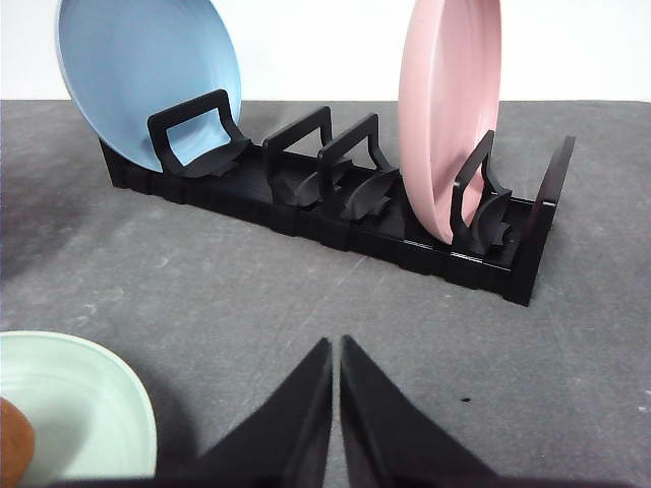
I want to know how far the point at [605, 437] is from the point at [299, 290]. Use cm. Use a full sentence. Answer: A string stretched from the point at [605, 437] to the point at [299, 290] would measure 19.8 cm.
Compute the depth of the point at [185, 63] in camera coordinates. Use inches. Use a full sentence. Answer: In camera coordinates, the point at [185, 63] has a depth of 18.8 in.
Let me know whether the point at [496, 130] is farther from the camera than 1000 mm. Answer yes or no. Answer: no
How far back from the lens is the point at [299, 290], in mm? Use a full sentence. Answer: The camera is separated from the point at [299, 290] by 327 mm.
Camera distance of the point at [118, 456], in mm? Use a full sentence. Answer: In camera coordinates, the point at [118, 456] has a depth of 218 mm.
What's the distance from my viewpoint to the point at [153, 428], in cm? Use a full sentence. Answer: The point at [153, 428] has a depth from the camera of 20.7 cm.
